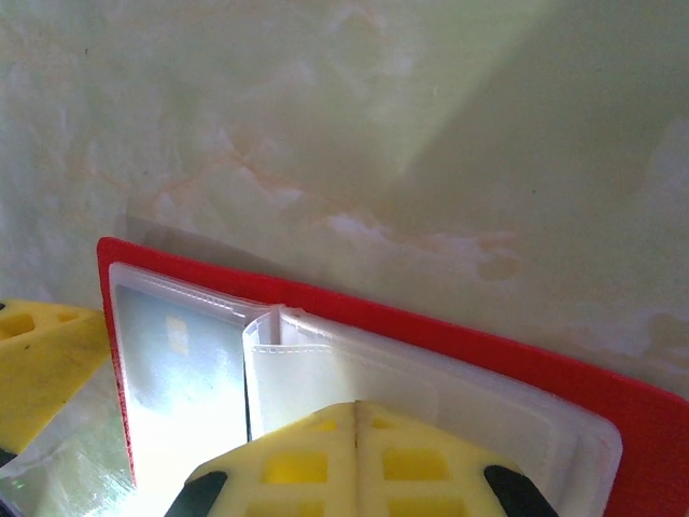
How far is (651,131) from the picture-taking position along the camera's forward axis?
6.2 cm

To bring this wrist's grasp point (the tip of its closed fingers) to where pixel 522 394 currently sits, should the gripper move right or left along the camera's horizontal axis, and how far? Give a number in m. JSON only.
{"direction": "right", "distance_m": 0.030}

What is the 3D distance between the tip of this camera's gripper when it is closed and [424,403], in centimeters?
1.7

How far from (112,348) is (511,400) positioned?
0.425 ft

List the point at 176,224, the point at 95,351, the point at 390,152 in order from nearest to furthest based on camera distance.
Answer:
the point at 390,152, the point at 176,224, the point at 95,351

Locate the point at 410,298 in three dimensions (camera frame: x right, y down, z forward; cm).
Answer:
(1.3, 0.8, 9.0)

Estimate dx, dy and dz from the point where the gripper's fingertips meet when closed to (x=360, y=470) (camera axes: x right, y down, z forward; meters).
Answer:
(0.000, -0.004, -0.029)

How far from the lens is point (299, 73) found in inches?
3.61

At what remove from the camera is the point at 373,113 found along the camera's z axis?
0.277 ft

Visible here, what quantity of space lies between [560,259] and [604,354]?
1.8 centimetres

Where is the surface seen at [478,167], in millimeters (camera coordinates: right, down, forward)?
(24, -17, 76)

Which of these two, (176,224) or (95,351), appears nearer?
(176,224)

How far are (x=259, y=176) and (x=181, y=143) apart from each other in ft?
0.100

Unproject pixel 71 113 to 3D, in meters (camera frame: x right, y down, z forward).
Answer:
(-0.096, -0.050, 0.144)

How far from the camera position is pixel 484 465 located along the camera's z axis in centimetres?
6.4

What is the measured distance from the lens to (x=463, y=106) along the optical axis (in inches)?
2.95

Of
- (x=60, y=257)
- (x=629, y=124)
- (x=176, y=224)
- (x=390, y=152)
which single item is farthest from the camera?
(x=60, y=257)

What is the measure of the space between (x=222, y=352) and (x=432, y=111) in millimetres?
80

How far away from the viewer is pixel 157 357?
0.420 ft

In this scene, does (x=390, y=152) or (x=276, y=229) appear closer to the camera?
(x=390, y=152)

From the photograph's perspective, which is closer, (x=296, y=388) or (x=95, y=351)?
(x=296, y=388)

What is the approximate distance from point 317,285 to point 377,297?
0.017 metres

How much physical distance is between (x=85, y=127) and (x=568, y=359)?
0.158 meters

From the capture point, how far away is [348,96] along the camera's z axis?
0.087m

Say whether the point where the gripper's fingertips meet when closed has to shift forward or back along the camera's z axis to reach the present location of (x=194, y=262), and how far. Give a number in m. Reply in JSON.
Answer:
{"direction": "forward", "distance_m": 0.024}

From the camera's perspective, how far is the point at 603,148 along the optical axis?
0.214 feet

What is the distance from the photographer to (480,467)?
0.063m
